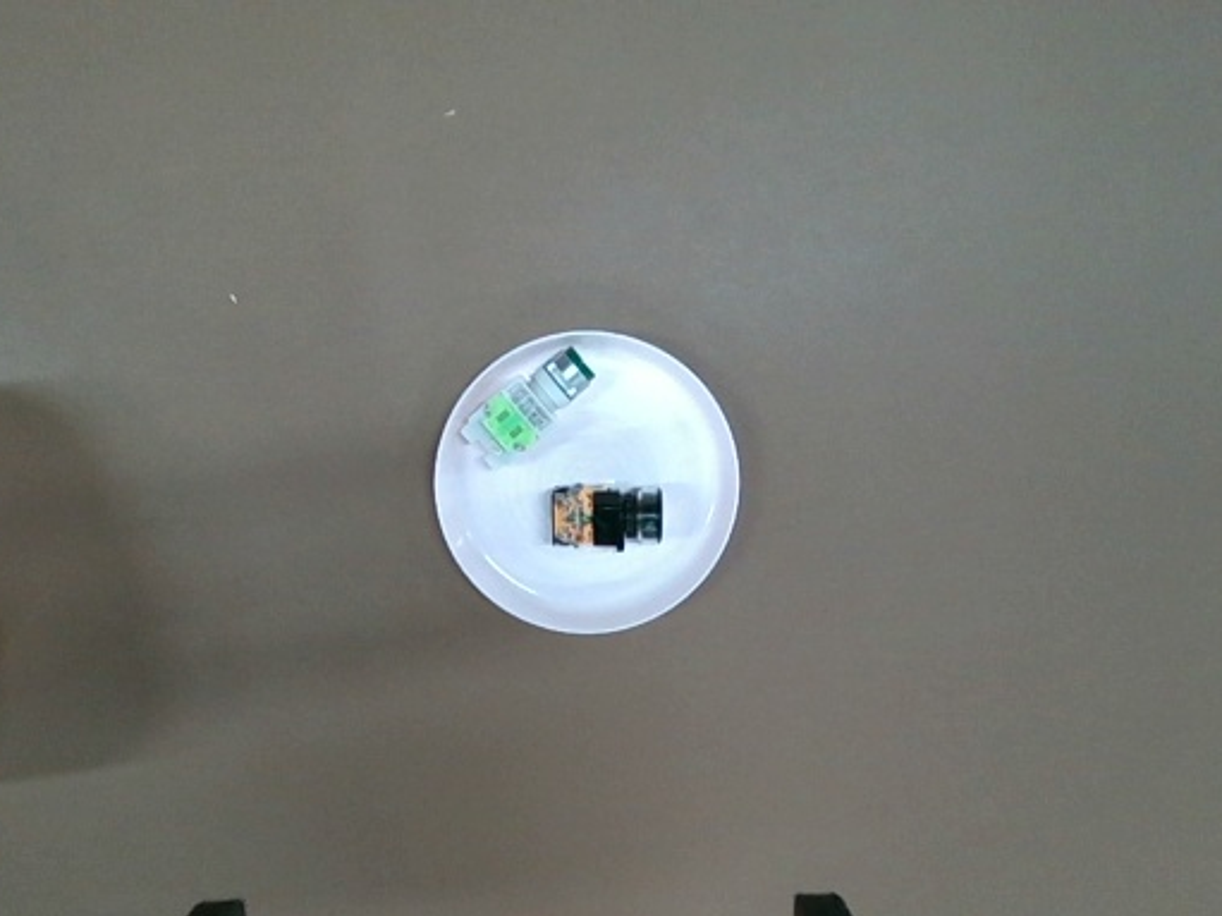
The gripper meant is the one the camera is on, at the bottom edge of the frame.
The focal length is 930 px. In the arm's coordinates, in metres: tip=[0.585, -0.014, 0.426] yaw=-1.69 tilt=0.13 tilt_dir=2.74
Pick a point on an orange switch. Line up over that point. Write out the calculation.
Orange switch: at (606, 513)
Spot straight below the gripper: (580, 520)
Offset right in the picture ≈ 0.015 m
Offset up in the picture ≈ 0.004 m
Picture right, in the arm's axes = (cos(yaw), sin(yaw)) = (cos(-1.69), sin(-1.69)) = (-0.119, -0.993)
Picture up, in the arm's axes = (-sin(yaw), cos(yaw)) = (0.993, -0.119)
Move = offset right × picture right + offset up × picture up = 0.015 × (-0.119, -0.993) + 0.004 × (0.993, -0.119) = (0.002, -0.015) m
Goal = tip + move = (0.585, -0.014) + (0.002, -0.015) = (0.587, -0.029) m
Distance to move = √(0.002² + (-0.015)²) = 0.015 m
Lined up before moving (within 0.02 m)? 0.015 < 0.02, so yes
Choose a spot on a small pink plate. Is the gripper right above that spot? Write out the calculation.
Small pink plate: at (649, 587)
Spot straight below the gripper: (580, 520)
Offset right in the picture ≈ 0.042 m
Offset up in the picture ≈ -0.046 m
Picture right, in the arm's axes = (cos(yaw), sin(yaw)) = (cos(-1.69), sin(-1.69)) = (-0.119, -0.993)
Picture up, in the arm's axes = (-sin(yaw), cos(yaw)) = (0.993, -0.119)
Move = offset right × picture right + offset up × picture up = 0.042 × (-0.119, -0.993) + (-0.046) × (0.993, -0.119) = (-0.051, -0.036) m
Goal = tip + move = (0.585, -0.014) + (-0.051, -0.036) = (0.534, -0.050) m
Distance to move = √((-0.051)² + (-0.036)²) = 0.062 m
Lined up (within 0.02 m)? 0.062 ≥ 0.02, so no
